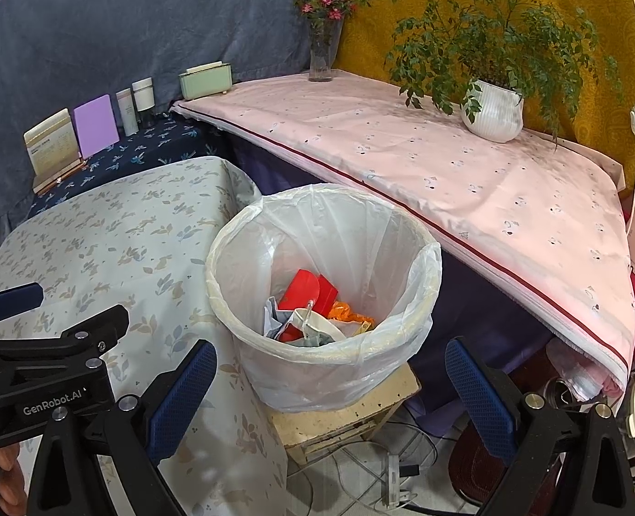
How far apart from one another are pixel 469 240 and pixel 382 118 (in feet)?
1.40

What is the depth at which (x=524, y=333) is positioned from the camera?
0.41 metres

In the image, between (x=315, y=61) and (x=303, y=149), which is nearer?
(x=303, y=149)

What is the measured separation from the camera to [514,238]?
272mm

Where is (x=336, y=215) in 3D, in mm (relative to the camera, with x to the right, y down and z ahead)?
(26, -60, 399)

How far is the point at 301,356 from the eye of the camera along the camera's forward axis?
0.20 m

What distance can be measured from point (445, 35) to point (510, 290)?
0.63 meters

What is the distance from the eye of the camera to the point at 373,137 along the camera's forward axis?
0.49 m

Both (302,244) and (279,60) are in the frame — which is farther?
(279,60)

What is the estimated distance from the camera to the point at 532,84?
0.34 m

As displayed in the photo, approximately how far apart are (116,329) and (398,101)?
0.86 metres

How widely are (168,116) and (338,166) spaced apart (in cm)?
95.7

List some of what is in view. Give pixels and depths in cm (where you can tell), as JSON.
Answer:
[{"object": "green box", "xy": [205, 81], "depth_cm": 81.2}, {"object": "potted plant", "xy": [493, 110], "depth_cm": 47.4}, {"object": "red box", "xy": [307, 290], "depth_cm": 42.8}, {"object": "small stool", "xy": [352, 409]}, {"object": "rabbit-print table", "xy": [114, 229], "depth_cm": 35.7}, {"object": "pink-covered shelf", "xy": [467, 175], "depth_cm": 38.9}]

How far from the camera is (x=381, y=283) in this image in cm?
41.0

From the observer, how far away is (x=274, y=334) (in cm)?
37.2

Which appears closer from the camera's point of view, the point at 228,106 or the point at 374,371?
the point at 374,371

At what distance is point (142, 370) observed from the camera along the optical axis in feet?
0.67

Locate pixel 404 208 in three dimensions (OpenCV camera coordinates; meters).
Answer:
(0.107, -0.062, 0.339)
